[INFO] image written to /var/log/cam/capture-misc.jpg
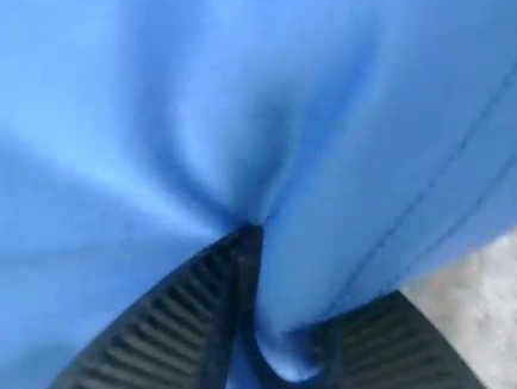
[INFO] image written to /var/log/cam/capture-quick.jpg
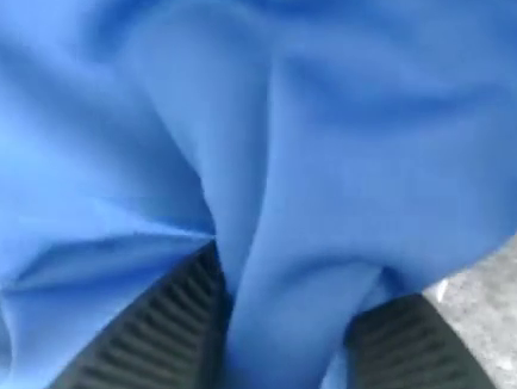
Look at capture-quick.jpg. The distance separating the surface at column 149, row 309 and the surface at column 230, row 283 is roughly 1.9 centimeters.
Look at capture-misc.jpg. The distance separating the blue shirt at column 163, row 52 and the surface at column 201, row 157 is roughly 2.4 centimeters.
